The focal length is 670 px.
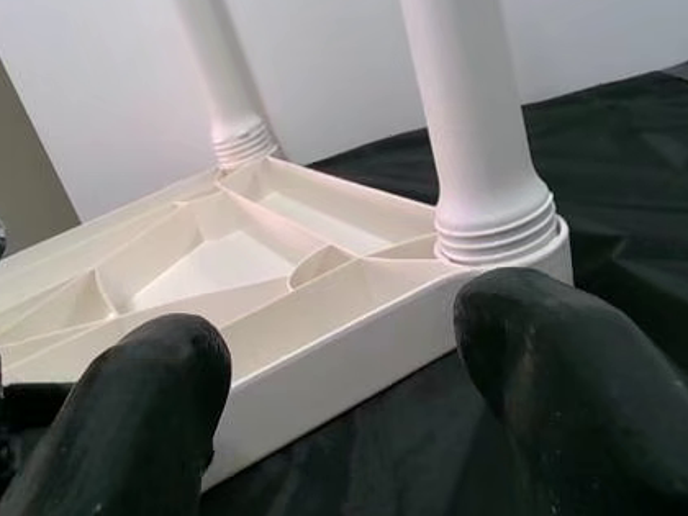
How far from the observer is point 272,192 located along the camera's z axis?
54.5 cm

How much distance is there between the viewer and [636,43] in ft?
1.708

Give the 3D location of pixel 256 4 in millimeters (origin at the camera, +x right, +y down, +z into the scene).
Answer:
(-73, -211, 548)

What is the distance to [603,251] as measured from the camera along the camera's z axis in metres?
0.341

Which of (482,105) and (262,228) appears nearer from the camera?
(482,105)

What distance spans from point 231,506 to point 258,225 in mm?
244

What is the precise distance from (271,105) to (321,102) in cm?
4.5

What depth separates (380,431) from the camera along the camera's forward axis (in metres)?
0.249

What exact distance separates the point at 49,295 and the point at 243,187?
0.186 metres

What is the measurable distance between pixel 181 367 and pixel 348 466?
16.9cm

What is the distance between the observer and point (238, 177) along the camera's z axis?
0.553 metres

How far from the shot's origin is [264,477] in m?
0.241

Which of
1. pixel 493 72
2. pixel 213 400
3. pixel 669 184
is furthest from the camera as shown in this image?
pixel 669 184

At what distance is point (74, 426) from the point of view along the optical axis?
67mm

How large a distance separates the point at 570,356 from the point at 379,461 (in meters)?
0.170

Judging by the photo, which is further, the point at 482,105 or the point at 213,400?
the point at 482,105

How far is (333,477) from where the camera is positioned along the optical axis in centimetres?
23.1

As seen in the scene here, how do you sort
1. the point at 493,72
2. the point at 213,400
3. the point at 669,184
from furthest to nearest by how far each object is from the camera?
1. the point at 669,184
2. the point at 493,72
3. the point at 213,400

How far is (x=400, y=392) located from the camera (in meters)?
0.270

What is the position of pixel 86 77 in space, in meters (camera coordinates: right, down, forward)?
(-0.239, -0.167, 0.599)

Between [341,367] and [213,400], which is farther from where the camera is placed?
[341,367]

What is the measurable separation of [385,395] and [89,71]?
470 millimetres

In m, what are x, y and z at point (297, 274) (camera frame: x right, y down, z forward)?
(-0.023, 0.008, 0.329)
